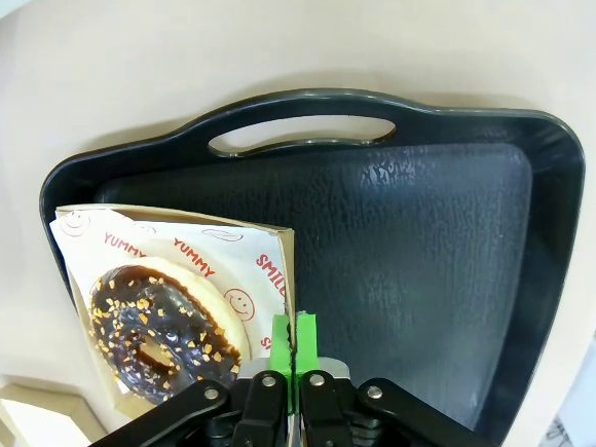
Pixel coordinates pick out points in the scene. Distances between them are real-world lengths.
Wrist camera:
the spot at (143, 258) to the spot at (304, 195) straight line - 0.083 m
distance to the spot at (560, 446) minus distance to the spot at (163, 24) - 1.493 m
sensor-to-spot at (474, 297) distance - 0.207 m
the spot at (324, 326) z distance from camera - 0.216 m
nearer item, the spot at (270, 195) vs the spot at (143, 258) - the spot at (143, 258)
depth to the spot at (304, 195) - 0.186 m
